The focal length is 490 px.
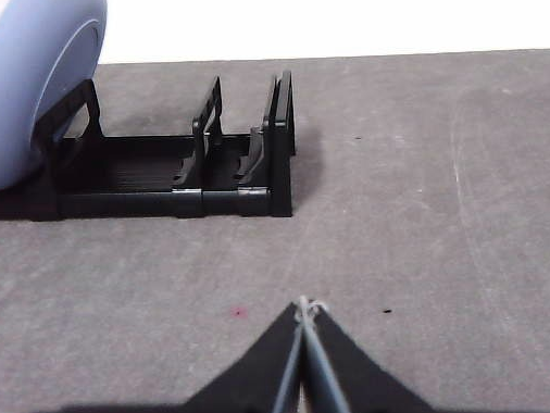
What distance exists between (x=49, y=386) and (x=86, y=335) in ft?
0.12

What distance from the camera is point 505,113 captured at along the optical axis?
51.3 cm

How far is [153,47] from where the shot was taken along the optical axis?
731 mm

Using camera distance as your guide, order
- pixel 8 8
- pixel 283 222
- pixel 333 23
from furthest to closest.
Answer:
pixel 333 23 > pixel 283 222 > pixel 8 8

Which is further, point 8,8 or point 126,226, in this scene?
point 126,226

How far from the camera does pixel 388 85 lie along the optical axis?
1.999 feet

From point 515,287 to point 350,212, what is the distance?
0.13 meters

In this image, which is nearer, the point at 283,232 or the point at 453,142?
the point at 283,232

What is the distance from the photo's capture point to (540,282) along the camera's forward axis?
0.30 m

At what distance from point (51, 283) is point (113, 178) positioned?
12.6cm

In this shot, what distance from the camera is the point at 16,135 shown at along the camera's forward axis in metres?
0.34

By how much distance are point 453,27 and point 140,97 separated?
439mm

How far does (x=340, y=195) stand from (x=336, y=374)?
318 millimetres

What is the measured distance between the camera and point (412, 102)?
1.826 ft

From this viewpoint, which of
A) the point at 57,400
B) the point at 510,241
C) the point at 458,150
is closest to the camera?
the point at 57,400

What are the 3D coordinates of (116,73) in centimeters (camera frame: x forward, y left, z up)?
(70.3, 21.8, 18.4)

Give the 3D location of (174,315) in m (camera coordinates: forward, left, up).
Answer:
(0.296, 0.060, -0.065)

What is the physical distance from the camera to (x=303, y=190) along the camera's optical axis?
412 millimetres

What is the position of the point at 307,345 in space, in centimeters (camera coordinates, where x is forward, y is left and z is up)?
(10.9, -0.7, -3.1)

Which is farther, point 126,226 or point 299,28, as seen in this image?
point 299,28

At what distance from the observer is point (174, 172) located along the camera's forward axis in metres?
0.44

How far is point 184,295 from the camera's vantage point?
1.020 ft

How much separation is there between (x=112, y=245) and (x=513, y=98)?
0.46m
